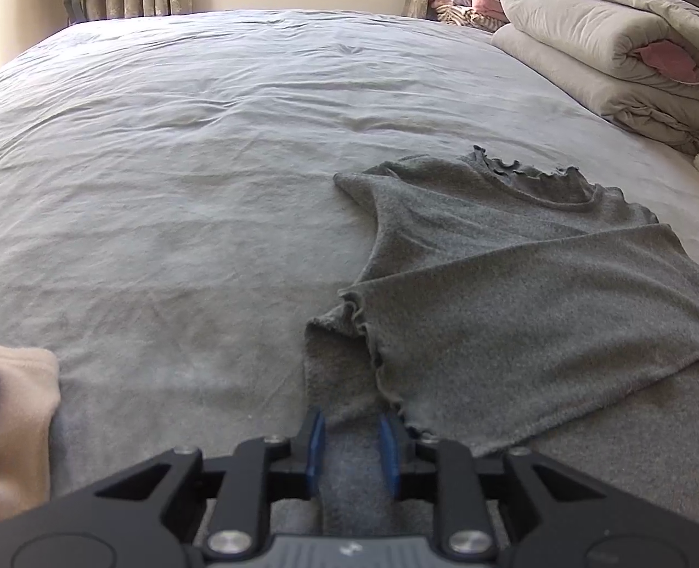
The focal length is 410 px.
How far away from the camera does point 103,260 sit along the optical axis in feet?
0.712

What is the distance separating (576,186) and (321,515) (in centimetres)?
33.7

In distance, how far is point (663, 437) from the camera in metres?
0.160

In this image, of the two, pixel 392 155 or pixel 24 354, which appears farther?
pixel 392 155

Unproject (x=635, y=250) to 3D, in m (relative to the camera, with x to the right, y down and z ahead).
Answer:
(0.231, -0.033, 0.275)

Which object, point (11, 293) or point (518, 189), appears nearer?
point (11, 293)

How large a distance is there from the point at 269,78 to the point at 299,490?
53.1 cm

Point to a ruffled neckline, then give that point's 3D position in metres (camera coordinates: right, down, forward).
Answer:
(536, 174), at (0.167, -0.102, 0.334)

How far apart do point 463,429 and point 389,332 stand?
55 millimetres

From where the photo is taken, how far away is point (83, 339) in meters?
0.175

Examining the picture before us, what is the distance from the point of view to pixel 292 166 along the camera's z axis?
30.9cm

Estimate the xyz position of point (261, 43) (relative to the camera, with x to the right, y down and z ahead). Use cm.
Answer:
(-16.8, -47.5, 69.1)

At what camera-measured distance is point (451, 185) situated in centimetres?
30.8

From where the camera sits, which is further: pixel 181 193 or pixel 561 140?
pixel 561 140

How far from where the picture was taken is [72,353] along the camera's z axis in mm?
168

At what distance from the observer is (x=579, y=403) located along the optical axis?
16.8 cm

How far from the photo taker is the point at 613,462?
148 mm

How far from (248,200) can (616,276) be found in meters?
0.259
